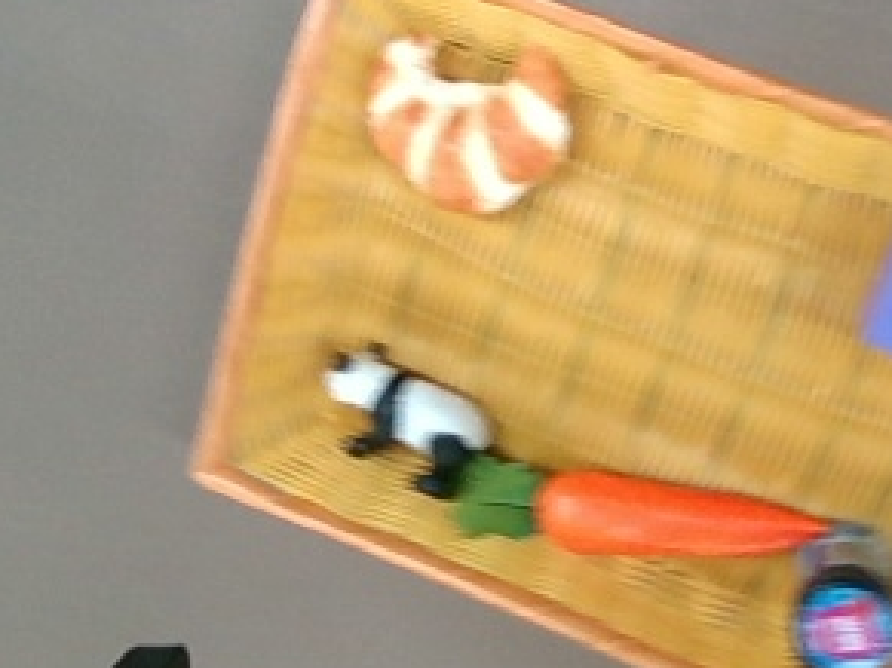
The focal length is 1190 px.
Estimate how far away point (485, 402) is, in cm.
62.7
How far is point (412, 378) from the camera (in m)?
0.615
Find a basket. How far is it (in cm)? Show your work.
Position in the image: (651, 320)
Endpoints: (550, 625), (750, 75)
Span in pixels = √((750 - 550)² + (625 - 75)²) = 585 px
Real span ≈ 27.7 cm
Depth = focal length × real span / span in pixels = 1190 × 27.7 / 585 = 56.3 cm
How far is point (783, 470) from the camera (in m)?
0.603
